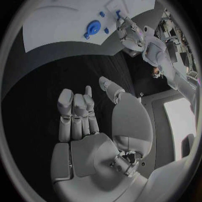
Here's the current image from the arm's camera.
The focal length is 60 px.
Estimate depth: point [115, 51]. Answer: It's 57.8 cm away.
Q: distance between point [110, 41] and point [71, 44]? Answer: Roughly 30.3 cm.
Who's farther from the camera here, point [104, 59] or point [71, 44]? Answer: My answer is point [104, 59].
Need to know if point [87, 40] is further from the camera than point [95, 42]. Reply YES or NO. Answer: NO
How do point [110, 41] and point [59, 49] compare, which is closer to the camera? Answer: Point [59, 49].
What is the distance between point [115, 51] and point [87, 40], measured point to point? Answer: Around 50.5 cm.
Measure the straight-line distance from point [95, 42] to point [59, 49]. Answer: Just about 20.2 cm.
